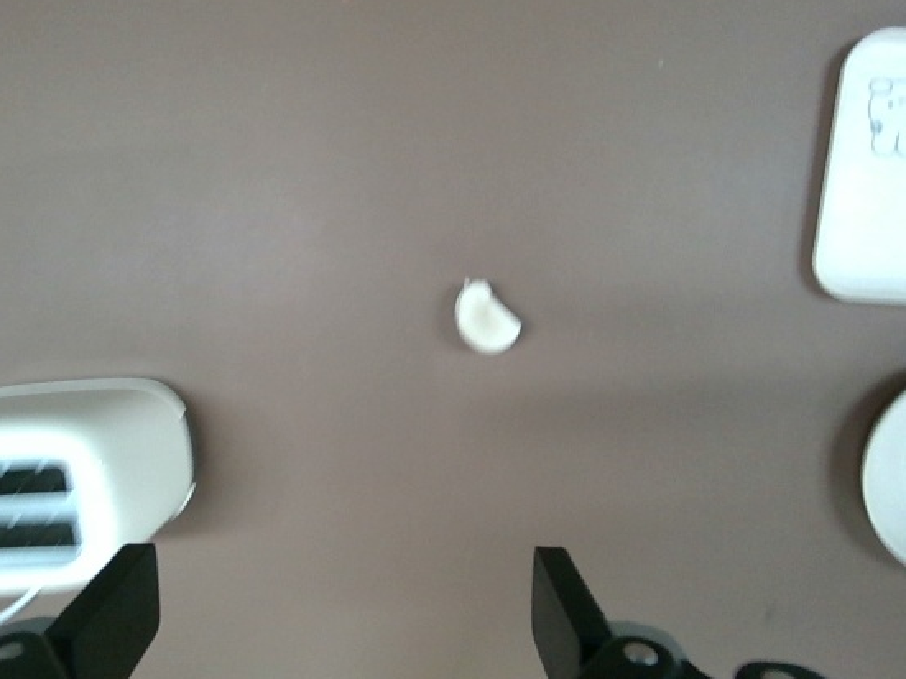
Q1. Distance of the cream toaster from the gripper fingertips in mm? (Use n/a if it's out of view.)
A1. roughly 409 millimeters

